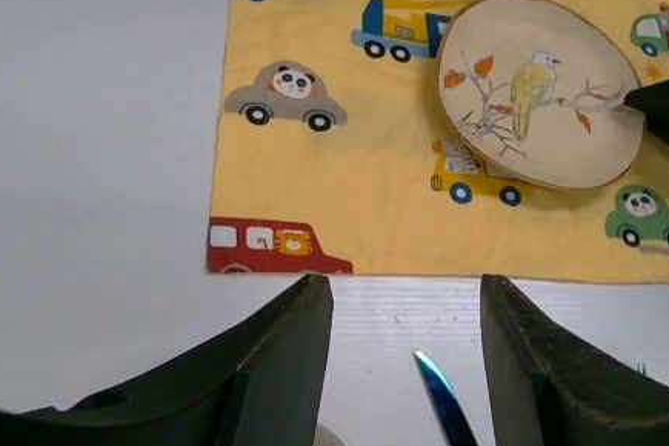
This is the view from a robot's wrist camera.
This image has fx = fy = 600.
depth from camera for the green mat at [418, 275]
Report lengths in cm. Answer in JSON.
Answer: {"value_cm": null}
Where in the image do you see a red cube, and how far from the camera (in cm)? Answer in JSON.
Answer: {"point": null, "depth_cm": null}
